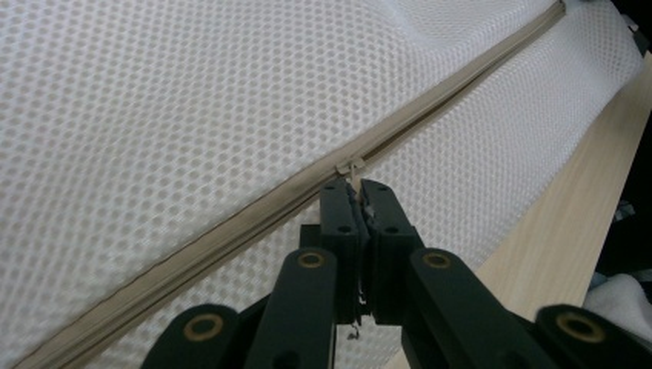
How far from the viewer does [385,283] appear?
78 mm

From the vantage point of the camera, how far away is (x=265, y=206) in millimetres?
113

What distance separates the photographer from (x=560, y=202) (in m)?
0.22

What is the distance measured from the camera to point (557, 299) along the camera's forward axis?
18.6 cm

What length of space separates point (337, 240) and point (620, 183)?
0.937 feet

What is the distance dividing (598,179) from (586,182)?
17 mm

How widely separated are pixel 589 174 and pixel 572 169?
0.063 feet

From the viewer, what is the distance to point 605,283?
268 mm

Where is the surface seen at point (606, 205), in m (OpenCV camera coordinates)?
(0.202, 0.015, 0.238)

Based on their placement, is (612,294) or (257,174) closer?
(257,174)

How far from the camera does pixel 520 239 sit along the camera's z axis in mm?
190

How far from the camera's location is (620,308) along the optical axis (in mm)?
246

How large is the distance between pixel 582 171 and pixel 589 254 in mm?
63

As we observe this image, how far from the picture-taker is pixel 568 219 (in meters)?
0.21

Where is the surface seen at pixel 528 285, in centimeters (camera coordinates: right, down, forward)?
(11.0, 5.5, 18.1)
